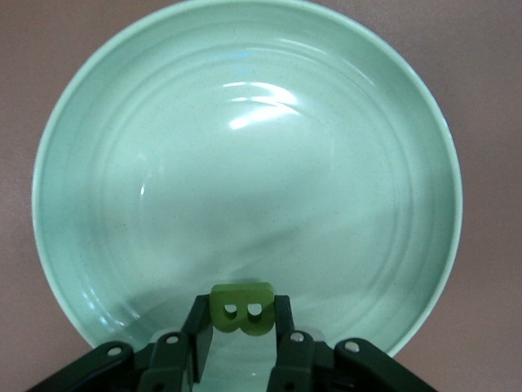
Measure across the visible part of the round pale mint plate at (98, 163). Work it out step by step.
Actual span ≈ 19.3 cm
Opposite edges: (32, 195), (462, 195)
Apparent span = 462 - 32 = 430 px
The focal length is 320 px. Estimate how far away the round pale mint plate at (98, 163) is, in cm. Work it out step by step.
Distance from the camera = focal length * actual span / apparent span = 320 * 19.3 / 430 = 14.4 cm
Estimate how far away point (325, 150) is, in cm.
16.0
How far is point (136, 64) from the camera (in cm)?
14.0
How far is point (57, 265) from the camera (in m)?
0.15
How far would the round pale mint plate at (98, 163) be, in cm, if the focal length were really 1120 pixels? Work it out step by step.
Distance from the camera = focal length * actual span / apparent span = 1120 * 19.3 / 430 = 50.3 cm
